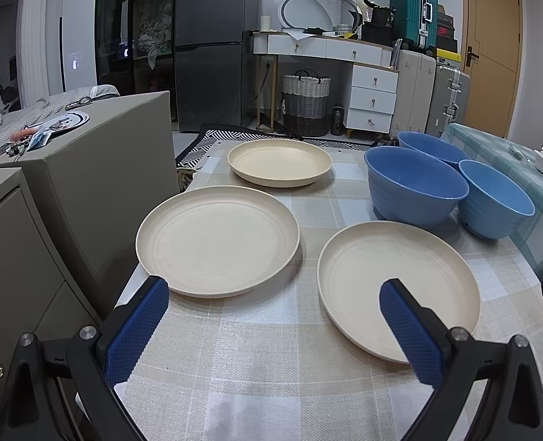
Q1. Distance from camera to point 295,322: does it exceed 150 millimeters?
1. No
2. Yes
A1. 2. Yes

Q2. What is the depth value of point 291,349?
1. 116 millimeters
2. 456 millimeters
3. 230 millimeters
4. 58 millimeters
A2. 3. 230 millimeters

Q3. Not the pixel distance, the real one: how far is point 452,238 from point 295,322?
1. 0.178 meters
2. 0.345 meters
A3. 2. 0.345 meters

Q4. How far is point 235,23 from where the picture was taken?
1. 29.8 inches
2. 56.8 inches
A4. 2. 56.8 inches

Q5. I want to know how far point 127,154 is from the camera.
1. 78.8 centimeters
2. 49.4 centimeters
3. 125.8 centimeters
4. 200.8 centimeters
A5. 2. 49.4 centimeters

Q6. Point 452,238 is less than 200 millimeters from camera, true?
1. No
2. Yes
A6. 1. No

